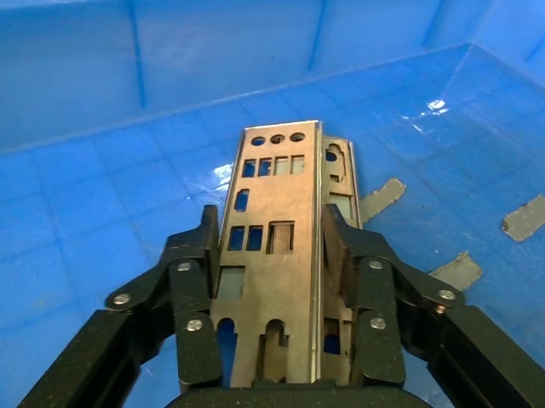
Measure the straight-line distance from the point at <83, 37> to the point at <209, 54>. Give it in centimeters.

Approximately 7.0 centimeters

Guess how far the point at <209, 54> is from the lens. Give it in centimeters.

Approximately 21.7 centimeters

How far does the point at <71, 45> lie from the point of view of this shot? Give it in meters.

Approximately 0.170 meters

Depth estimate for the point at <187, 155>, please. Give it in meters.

Approximately 0.207 meters

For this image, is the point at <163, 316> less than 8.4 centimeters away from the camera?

No

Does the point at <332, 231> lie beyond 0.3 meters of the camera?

No

